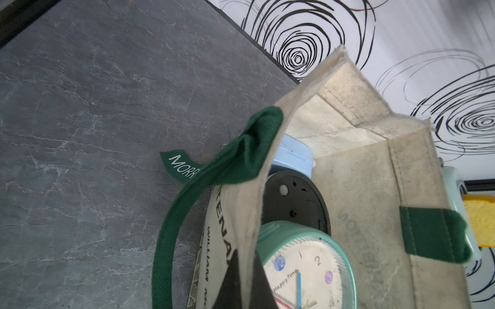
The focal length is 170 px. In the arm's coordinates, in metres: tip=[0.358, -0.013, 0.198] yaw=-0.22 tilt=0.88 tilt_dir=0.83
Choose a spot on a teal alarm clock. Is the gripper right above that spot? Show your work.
Teal alarm clock: pixel (306, 265)
Going straight down, the gripper lands at: (178, 224)
Gap right in the image ~ 0.075 m
Gap up in the image ~ -0.022 m
Image right, in the arm's axes = (cos(yaw), sin(yaw)) = (cos(-0.22), sin(-0.22)) = (0.976, -0.218)
Image up, in the arm's axes = (-sin(yaw), cos(yaw)) = (0.218, 0.976)
Move = gap right * image right + gap up * image up = 0.075 * (0.976, -0.218) + (-0.022) * (0.218, 0.976) = (0.068, -0.038) m
Goal = tip + move = (0.358, -0.013) + (0.068, -0.038) = (0.426, -0.051) m
Length of the move = sqrt(0.068**2 + (-0.038)**2) = 0.078 m
Lined up (within 0.02 m)? 0.078 >= 0.02, so no
